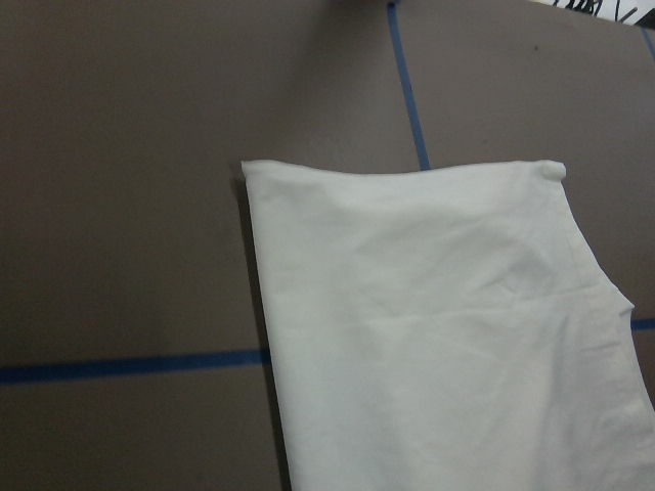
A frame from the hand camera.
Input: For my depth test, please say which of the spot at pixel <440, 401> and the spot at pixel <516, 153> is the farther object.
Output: The spot at pixel <516, 153>.
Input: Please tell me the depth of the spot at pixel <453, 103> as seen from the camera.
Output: It's roughly 40.3cm from the lens.
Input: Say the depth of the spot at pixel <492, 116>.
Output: Estimated at 41.5cm.
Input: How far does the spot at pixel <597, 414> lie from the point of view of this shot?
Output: About 34.9cm.
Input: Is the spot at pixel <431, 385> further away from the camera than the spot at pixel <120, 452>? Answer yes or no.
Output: yes
